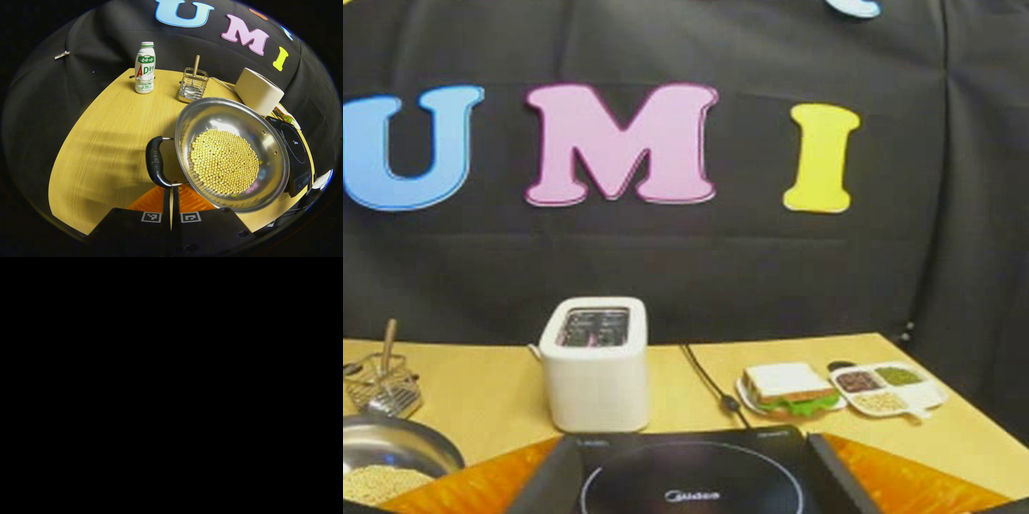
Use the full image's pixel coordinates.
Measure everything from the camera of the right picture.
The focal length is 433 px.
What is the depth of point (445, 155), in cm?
71.5
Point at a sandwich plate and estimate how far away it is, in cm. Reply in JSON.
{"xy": [789, 389], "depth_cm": 54.7}
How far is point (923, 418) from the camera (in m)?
0.52
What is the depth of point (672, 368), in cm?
71.8
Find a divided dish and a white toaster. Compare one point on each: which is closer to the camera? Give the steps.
Divided dish: pixel (888, 389), depth ≈ 59.8 cm
White toaster: pixel (594, 364), depth ≈ 45.9 cm
Compare the depths: 45.9 < 59.8
Answer: white toaster
